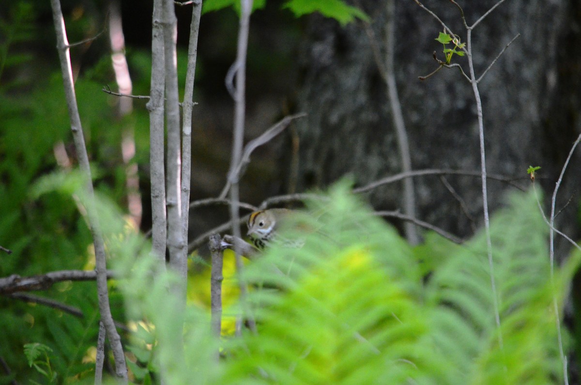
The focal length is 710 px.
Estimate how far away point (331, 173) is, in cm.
114.5
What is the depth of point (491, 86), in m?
1.035
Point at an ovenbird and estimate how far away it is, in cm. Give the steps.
Position in the image: (269, 228)
Endpoints: (248, 220), (304, 240)
Apparent size = sqrt((304 - 248)^2 + (240 - 220)^2) = 59 px
True size: about 7.5 cm
Depth = focal length * true size / apparent size = 710 * 7.5 / 59 = 90.3 cm
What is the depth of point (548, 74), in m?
1.060
